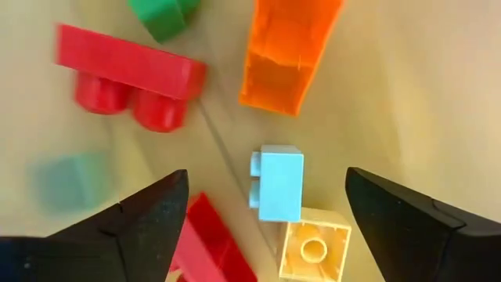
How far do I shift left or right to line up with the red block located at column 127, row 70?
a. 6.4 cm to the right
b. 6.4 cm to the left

b

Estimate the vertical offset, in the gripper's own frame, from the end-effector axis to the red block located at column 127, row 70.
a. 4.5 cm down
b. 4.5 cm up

b

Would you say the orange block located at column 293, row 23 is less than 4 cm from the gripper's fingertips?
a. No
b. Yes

a

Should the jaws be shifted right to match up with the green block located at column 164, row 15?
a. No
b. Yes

a

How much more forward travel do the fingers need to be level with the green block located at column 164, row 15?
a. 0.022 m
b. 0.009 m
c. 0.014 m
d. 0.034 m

d

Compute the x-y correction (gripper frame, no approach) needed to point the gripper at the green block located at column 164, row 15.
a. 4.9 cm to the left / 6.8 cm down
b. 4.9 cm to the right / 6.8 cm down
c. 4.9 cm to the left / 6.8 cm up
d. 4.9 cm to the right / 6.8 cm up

c

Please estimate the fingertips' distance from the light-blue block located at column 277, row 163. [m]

0.009 m

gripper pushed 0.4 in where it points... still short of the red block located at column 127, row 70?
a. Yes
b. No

a

